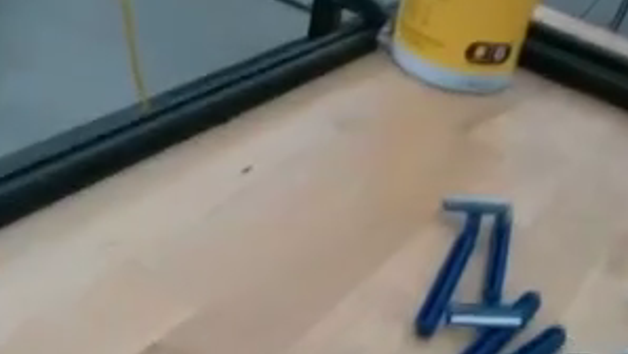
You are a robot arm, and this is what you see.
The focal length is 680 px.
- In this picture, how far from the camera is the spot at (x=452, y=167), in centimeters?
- 46.6 centimeters
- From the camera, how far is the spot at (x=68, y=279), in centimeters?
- 33.2 centimeters
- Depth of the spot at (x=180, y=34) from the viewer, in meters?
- 2.613 meters
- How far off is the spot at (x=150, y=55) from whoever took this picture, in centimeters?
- 244.3 centimeters
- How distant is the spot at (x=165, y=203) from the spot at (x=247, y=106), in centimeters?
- 12.1 centimeters
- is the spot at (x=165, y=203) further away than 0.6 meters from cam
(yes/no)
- no
